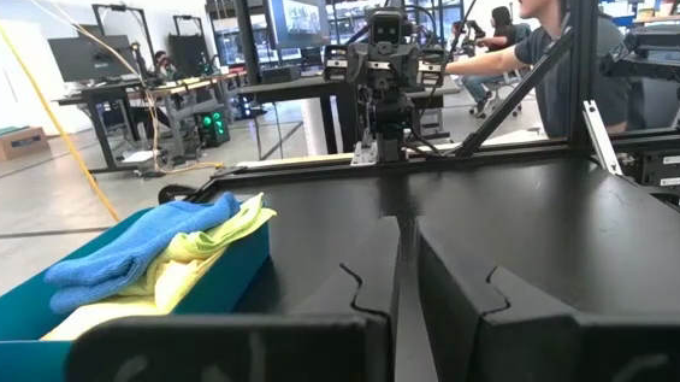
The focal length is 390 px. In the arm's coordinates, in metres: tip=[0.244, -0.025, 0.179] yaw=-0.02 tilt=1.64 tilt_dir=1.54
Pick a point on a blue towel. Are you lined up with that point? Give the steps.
Blue towel: at (140, 250)
Where the gripper would land if lowered straight down: below the picture
Error right in the picture ≈ -0.220 m
Error up in the picture ≈ 0.201 m
Picture right, in the arm's axes = (cos(yaw), sin(yaw)) = (cos(-0.02), sin(-0.02)) = (1.000, -0.020)
Picture up, in the arm's axes = (-sin(yaw), cos(yaw)) = (0.020, 1.000)
Move = error right × picture right + error up × picture up = -0.220 × (1.000, -0.020) + 0.201 × (0.020, 1.000) = (-0.216, 0.205) m
Target = tip + move = (0.244, -0.025) + (-0.216, 0.205) = (0.028, 0.180) m
Length of the move = √((-0.216)² + 0.205²) = 0.298 m
Lined up (within 0.02 m)? 0.298 ≥ 0.02, so no
